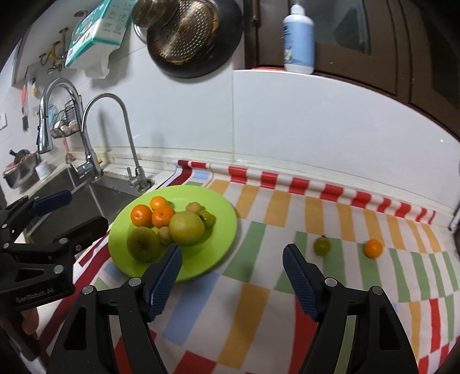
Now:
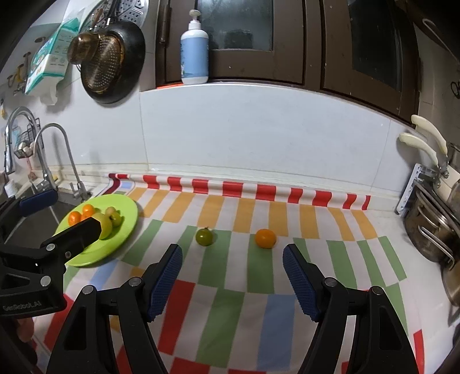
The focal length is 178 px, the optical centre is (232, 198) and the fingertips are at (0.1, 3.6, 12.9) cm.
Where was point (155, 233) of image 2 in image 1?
[260, 238]
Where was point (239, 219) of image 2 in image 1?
[343, 227]
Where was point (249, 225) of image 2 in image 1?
[353, 234]
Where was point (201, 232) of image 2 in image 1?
[321, 241]
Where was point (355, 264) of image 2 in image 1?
[428, 274]
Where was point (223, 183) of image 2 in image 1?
[325, 186]
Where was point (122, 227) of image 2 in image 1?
[216, 229]
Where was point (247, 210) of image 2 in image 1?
[348, 217]
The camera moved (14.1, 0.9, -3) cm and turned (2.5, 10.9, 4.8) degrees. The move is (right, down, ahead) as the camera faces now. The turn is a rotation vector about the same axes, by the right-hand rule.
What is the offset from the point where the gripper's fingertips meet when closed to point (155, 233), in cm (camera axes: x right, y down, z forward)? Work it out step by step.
Match in image 1: (260, 238)
Lens distortion: too large to triangulate
Depth ≈ 30.3 cm
Right of the camera ≈ -14.3 cm
Down from the camera ≈ 6.5 cm
Offset = (right, down, depth) − fingertips = (-14.3, 6.5, 30.3) − (0.1, 3.6, 12.9) = (-14.4, 2.9, 17.4) cm
Between the fingers? no
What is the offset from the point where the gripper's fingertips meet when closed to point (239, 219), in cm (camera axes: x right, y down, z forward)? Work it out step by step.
Match in image 1: (343, 227)
Lens distortion: too large to triangulate
Depth ≈ 34.3 cm
Right of the camera ≈ 1.4 cm
Down from the camera ≈ 4.2 cm
Offset = (right, down, depth) − fingertips = (1.4, 4.2, 34.3) − (0.1, 3.6, 12.9) = (1.3, 0.6, 21.4) cm
Between the fingers? no
